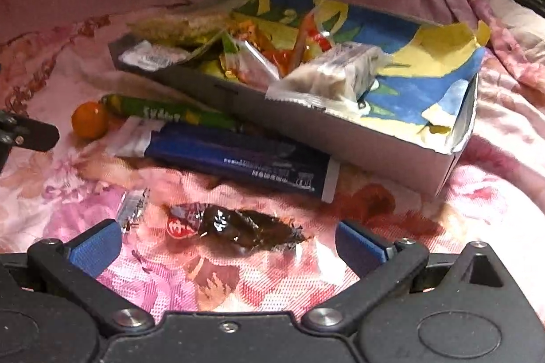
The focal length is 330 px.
<question>In a 1x2 grid whose cells are indexed by decreasing x, which cell contains the green stick pack located at (171, 112), column 0 or column 1?</question>
<answer>Column 1.</answer>
<question>Does hugging the left side of the frame give less or more clearance from the small silver sachet located at (132, 206) than hugging the right side?</question>
<answer>Less.</answer>
<question>If the dark brown wrapper were stacked directly on top of the small silver sachet located at (132, 206), which way would the dark brown wrapper have to shift sideways in the image: left or right?</question>
<answer>Left.</answer>
<question>Which side of the frame, right or left, is free of the green stick pack located at (171, 112)?</question>
<answer>Right.</answer>
